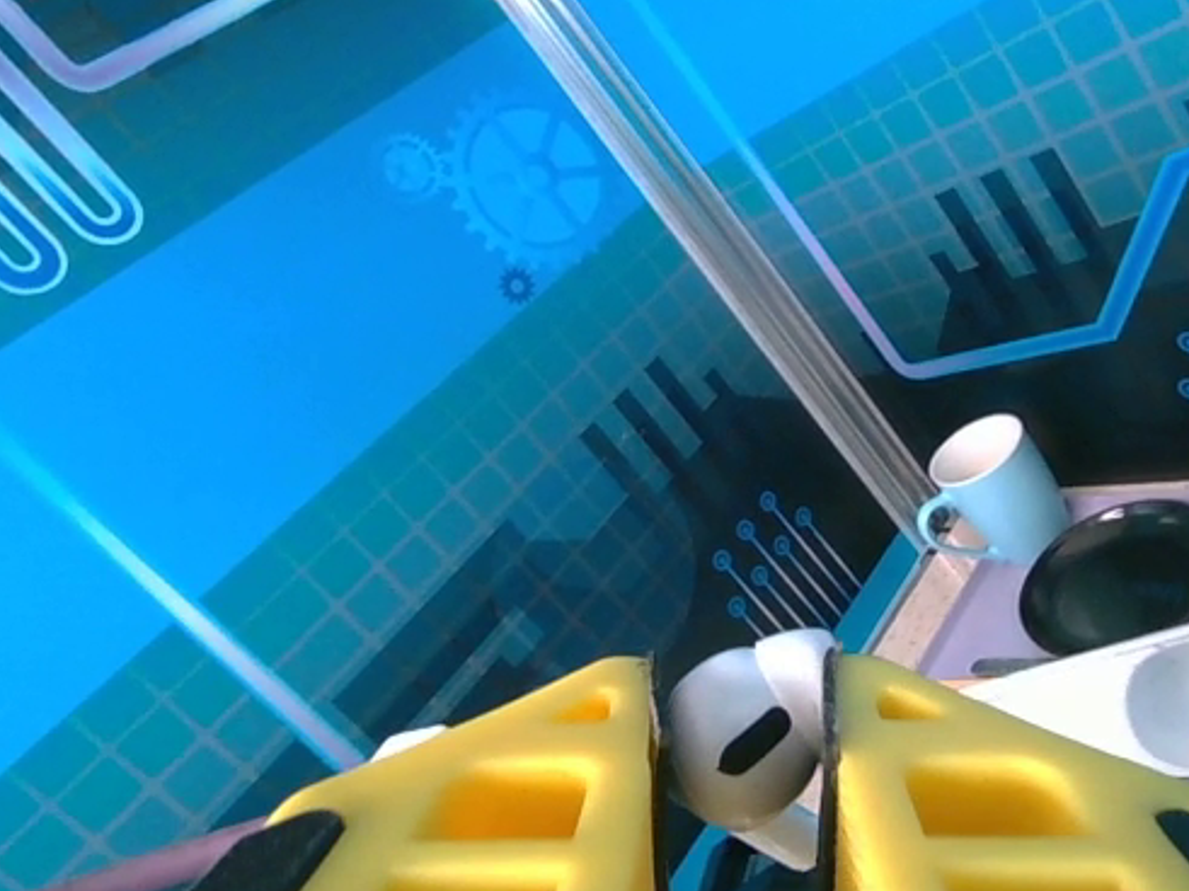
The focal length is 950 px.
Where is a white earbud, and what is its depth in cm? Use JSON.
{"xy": [732, 737], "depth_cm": 8.2}
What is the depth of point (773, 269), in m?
0.879
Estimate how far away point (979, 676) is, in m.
0.697
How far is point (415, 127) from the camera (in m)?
0.741
